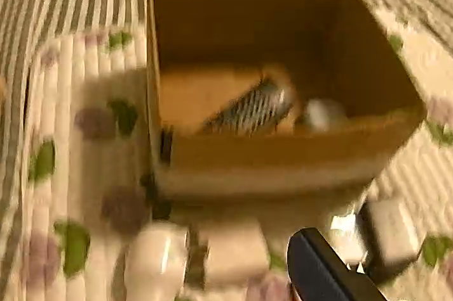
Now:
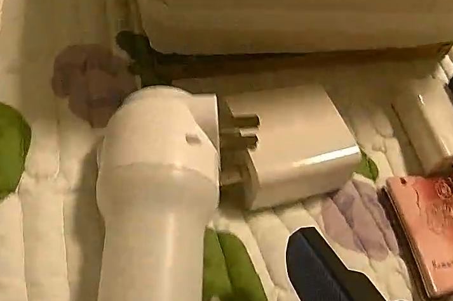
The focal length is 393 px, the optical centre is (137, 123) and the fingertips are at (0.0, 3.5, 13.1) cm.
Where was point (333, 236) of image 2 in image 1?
out of view
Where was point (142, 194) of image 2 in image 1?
[145, 279]
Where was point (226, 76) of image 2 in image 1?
[203, 209]
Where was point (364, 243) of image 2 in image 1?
out of view
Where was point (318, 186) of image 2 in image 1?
[248, 276]
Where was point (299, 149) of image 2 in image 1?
[234, 259]
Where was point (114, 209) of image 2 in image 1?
[131, 285]
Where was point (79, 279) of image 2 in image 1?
out of view
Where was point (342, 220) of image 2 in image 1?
[258, 297]
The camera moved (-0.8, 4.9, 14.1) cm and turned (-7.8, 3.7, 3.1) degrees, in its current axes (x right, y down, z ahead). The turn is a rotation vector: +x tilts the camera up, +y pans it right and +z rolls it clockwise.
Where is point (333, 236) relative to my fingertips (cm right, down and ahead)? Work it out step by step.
Same point in image 1: out of view, so can't triangulate
Depth: about 14.0 cm
Right of the camera: about 7.9 cm
Down from the camera: about 4.6 cm
From the fingertips = (right, down, depth) - fingertips = (7.9, 4.6, 14.0) - (0.0, 3.5, 13.1) = (7.9, 1.1, 0.9) cm
Between the fingers? no
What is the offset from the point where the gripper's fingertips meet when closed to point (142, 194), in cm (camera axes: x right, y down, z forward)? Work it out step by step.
Same point in image 1: (145, 279)
Lens distortion: too large to triangulate
Depth: about 11.9 cm
Right of the camera = (x - centre x) * depth / focal length = (142 - 137) * 11.9 / 393 = 0.2 cm
Down from the camera = (y - centre y) * depth / focal length = (194 - 123) * 11.9 / 393 = 2.1 cm
From the fingertips = (right, down, depth) - fingertips = (0.2, 2.1, 11.9) - (0.0, 3.5, 13.1) = (0.2, -1.4, -1.2) cm
Between the fingers? maybe
